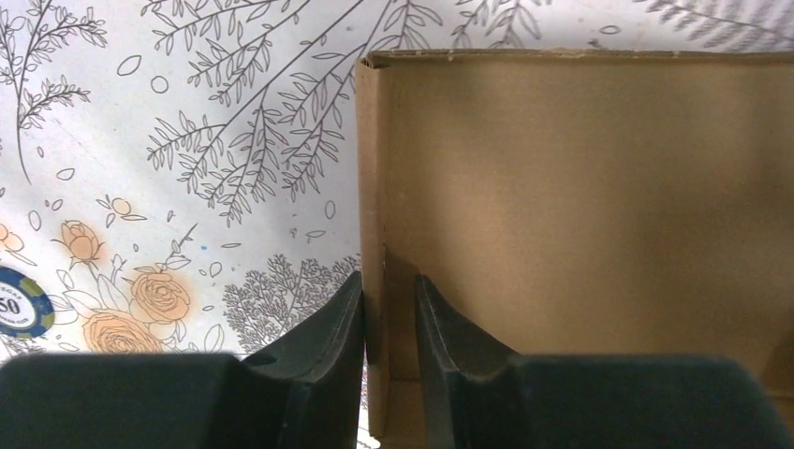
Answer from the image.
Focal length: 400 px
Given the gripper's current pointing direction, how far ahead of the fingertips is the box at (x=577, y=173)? about 0.7 in
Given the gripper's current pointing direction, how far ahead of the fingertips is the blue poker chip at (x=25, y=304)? about 0.4 in
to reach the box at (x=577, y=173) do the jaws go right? yes
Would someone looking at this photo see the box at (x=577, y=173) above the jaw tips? yes
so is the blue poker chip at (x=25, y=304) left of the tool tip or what yes
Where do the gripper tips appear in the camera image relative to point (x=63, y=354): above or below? above
